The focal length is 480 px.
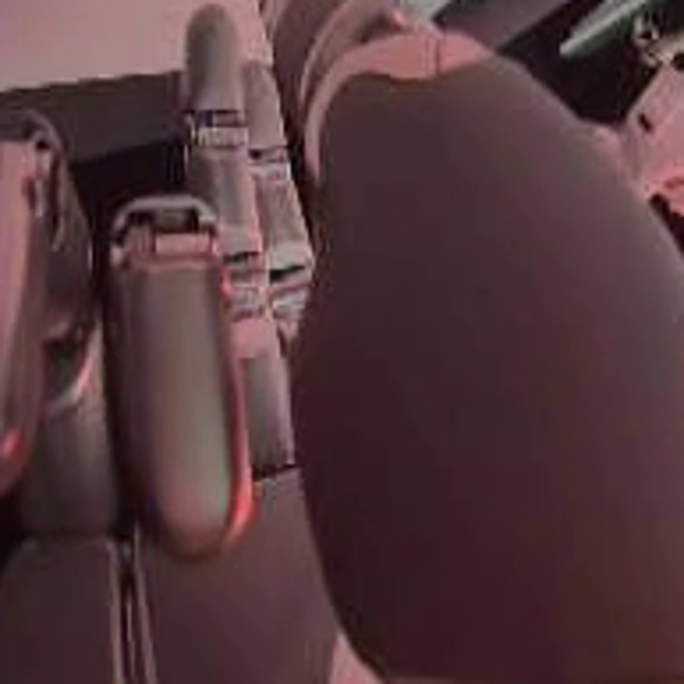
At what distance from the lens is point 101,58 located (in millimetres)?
200

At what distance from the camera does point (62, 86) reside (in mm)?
215

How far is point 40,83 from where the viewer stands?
0.634 feet

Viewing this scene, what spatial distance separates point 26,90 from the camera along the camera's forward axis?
19.5cm

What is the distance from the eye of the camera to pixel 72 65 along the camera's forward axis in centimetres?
19.3

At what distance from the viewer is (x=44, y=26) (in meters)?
0.155

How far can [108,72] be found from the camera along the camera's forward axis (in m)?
0.216
